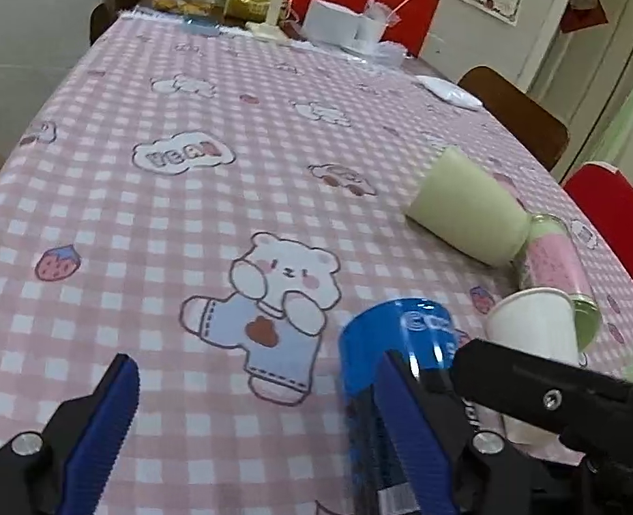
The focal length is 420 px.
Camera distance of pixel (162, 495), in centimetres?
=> About 15.5 centimeters.
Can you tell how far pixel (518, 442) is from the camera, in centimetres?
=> 24.3 centimeters from the camera.
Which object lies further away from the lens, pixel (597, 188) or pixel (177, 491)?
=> That's pixel (597, 188).
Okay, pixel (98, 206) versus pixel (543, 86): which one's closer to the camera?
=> Pixel (98, 206) is in front.
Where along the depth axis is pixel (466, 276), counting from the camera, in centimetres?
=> Looks like 36.8 centimeters.
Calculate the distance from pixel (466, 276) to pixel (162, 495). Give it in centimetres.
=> Straight line: 30.5 centimeters.
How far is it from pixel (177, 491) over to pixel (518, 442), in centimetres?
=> Just about 21.7 centimeters.
